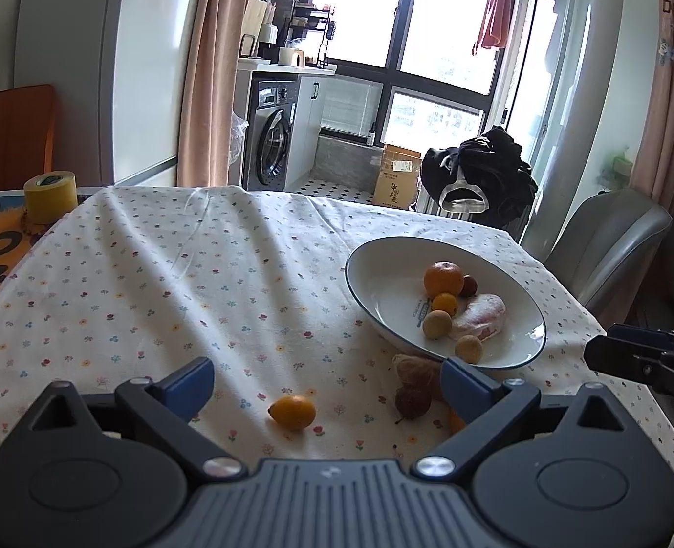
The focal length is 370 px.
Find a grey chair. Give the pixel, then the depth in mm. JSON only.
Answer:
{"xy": [612, 242], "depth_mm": 947}

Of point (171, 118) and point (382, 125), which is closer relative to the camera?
point (171, 118)

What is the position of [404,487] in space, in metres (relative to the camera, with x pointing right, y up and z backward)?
(0.011, -0.035, -0.052)

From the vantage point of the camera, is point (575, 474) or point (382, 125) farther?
point (382, 125)

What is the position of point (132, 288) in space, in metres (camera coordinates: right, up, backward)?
(-0.190, -0.014, -0.300)

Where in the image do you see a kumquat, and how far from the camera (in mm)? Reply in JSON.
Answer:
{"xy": [293, 413], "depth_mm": 216}

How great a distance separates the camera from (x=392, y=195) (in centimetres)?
255.7

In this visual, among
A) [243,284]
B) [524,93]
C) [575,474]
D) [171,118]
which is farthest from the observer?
[524,93]

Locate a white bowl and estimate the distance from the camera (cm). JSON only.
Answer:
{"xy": [382, 266], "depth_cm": 38.1}

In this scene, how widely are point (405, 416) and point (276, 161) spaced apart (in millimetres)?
1941

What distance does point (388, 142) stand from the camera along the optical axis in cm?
281.3

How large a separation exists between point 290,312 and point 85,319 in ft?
0.606

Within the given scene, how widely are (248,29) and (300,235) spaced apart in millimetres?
1507

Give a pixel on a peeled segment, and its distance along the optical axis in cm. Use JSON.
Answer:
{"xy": [415, 372], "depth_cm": 25.6}

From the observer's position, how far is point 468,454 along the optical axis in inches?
2.41

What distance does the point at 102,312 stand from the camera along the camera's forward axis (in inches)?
10.58

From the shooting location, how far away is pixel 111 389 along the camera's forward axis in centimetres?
20.8

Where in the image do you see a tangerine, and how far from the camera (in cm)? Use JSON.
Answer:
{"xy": [443, 278], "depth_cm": 36.1}

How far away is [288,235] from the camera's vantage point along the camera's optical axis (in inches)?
17.64

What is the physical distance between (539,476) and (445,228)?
1.836 feet

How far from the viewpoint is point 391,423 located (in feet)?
0.797

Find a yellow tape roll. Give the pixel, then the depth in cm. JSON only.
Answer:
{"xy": [50, 196], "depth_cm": 35.7}

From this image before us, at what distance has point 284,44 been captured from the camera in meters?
2.420
